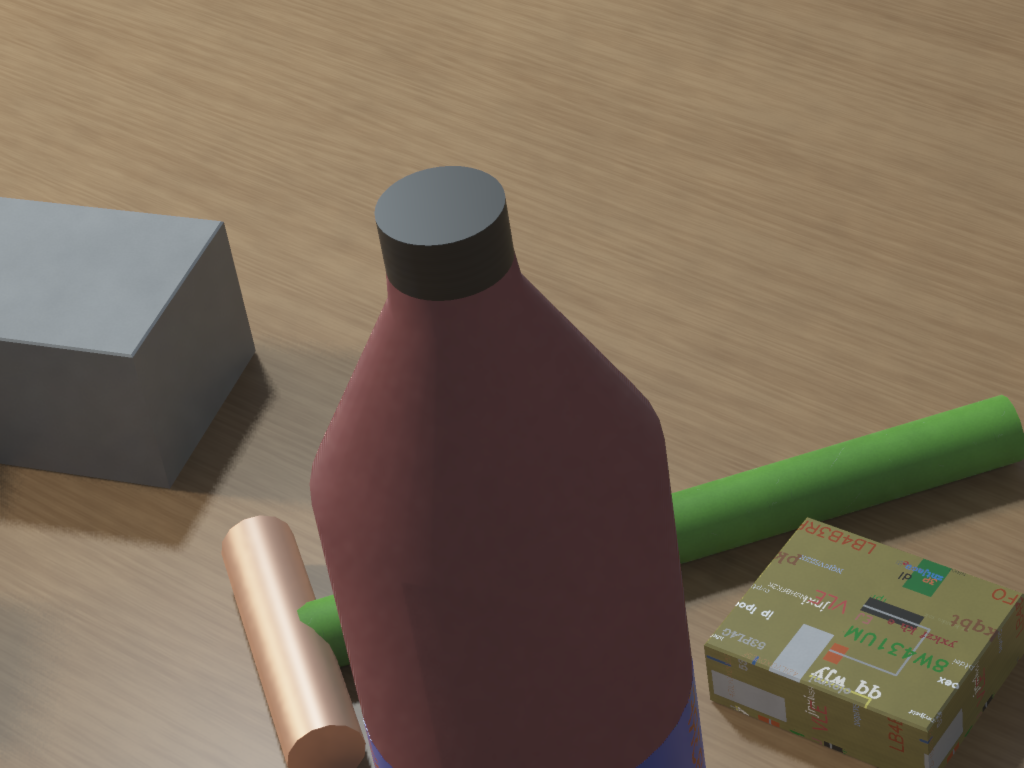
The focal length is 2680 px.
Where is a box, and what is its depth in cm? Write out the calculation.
Pixel: (866, 648)
Edge pixels: (742, 597), (992, 697)
Size in pixels = √((992 − 742)² + (697 − 597)²) = 269 px
Actual size ≈ 8.8 cm
Distance from the camera = focal length × actual size / size in pixels = 2680 × 8.8 / 269 = 87.7 cm
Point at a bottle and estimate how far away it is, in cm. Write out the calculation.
Pixel: (499, 516)
Edge pixels: (311, 500), (666, 455)
Size in pixels = √((666 − 311)² + (500 − 455)²) = 358 px
Actual size ≈ 8.7 cm
Distance from the camera = focal length × actual size / size in pixels = 2680 × 8.7 / 358 = 65.1 cm
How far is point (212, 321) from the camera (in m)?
1.04
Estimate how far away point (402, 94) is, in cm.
120.9
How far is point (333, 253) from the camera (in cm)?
112.4
